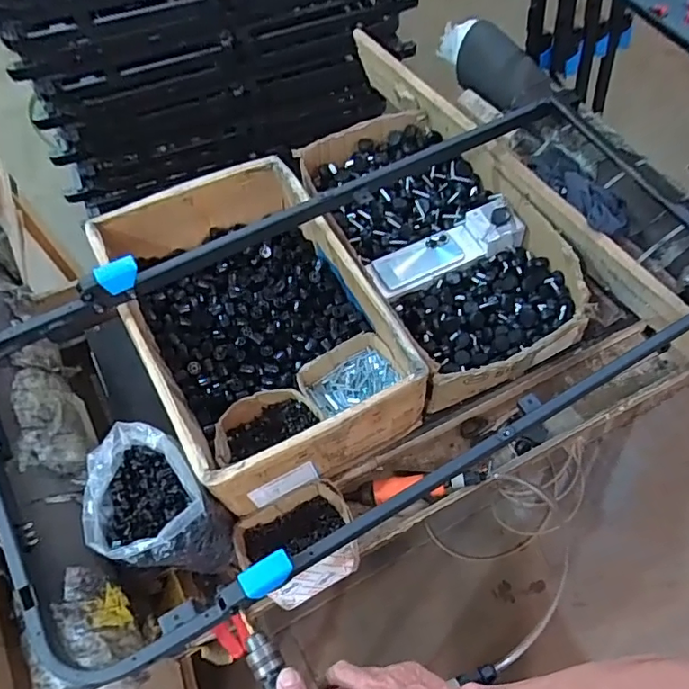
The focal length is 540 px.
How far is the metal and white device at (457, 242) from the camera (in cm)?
99.2
